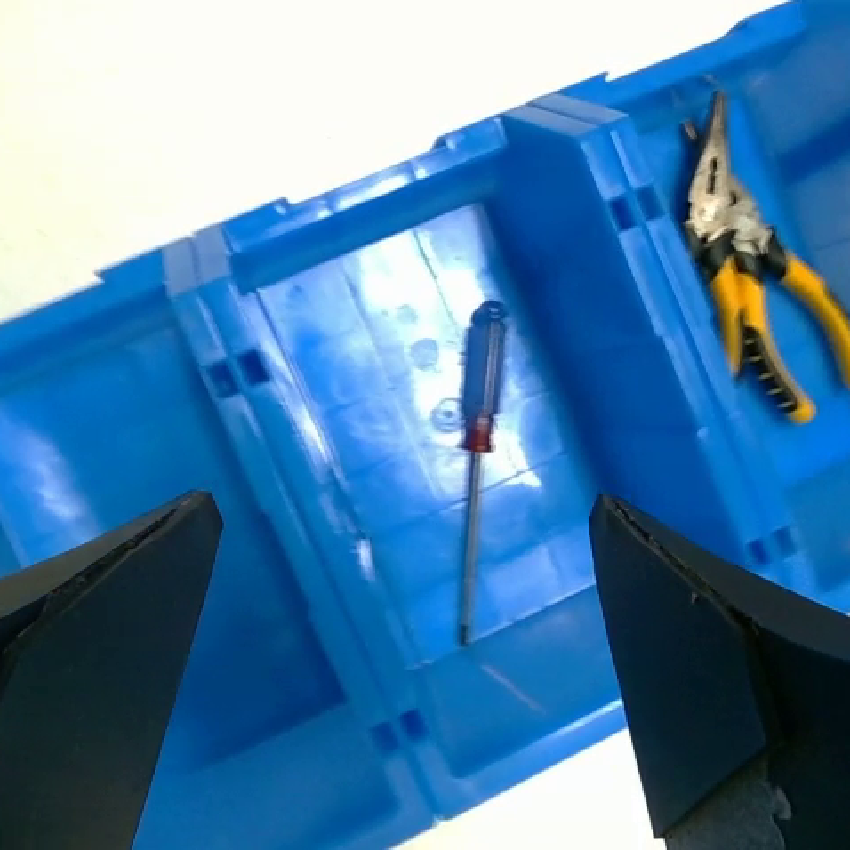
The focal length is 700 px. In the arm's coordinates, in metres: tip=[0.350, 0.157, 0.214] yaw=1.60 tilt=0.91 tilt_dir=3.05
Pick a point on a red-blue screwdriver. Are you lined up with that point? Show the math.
Red-blue screwdriver: at (473, 468)
Going straight down, the gripper lands at: (360, 471)
Offset right in the image ≈ 0.057 m
Offset up in the image ≈ 0.001 m
Image right, in the arm's axes = (cos(yaw), sin(yaw)) = (cos(1.60), sin(1.60)) = (-0.029, 1.000)
Image up, in the arm's axes = (-sin(yaw), cos(yaw)) = (-1.000, -0.029)
Move = offset right * image right + offset up * image up = 0.057 * (-0.029, 1.000) + 0.001 * (-1.000, -0.029) = (-0.003, 0.057) m
New position = tip + move = (0.350, 0.157) + (-0.003, 0.057) = (0.347, 0.214) m
Distance to move = sqrt((-0.003)^2 + 0.057^2) = 0.057 m
Lined up (within 0.02 m)? 0.057 >= 0.02, so no
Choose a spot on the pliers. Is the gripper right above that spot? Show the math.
Pliers: at (761, 299)
Going straight down, the gripper lands at: (360, 471)
Offset right in the image ≈ 0.203 m
Offset up in the image ≈ 0.089 m
Image right, in the arm's axes = (cos(yaw), sin(yaw)) = (cos(1.60), sin(1.60)) = (-0.029, 1.000)
Image up, in the arm's axes = (-sin(yaw), cos(yaw)) = (-1.000, -0.029)
Move = offset right * image right + offset up * image up = 0.203 * (-0.029, 1.000) + 0.089 * (-1.000, -0.029) = (-0.095, 0.200) m
New position = tip + move = (0.350, 0.157) + (-0.095, 0.200) = (0.255, 0.357) m
Distance to move = sqrt((-0.095)^2 + 0.200^2) = 0.221 m
Lined up (within 0.02 m)? 0.221 >= 0.02, so no
